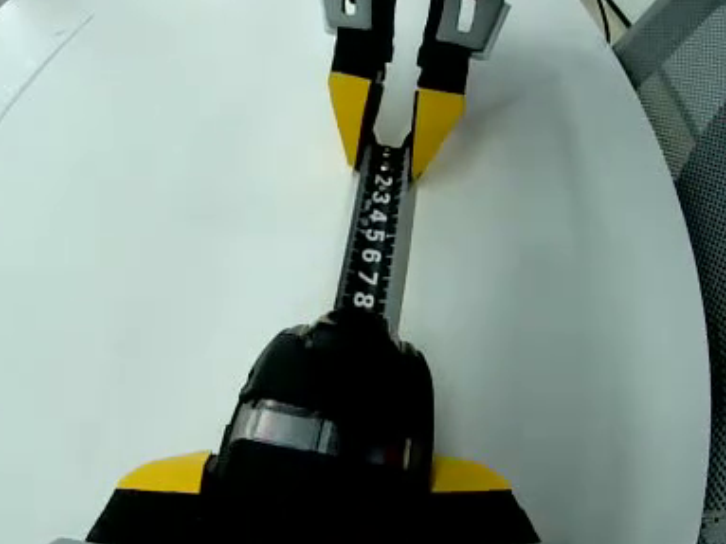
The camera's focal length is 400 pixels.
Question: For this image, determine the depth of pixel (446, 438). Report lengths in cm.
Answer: 14.9 cm.

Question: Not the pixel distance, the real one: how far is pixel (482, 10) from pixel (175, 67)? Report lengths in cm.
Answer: My estimate is 24.1 cm.

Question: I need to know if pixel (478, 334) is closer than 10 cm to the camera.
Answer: No

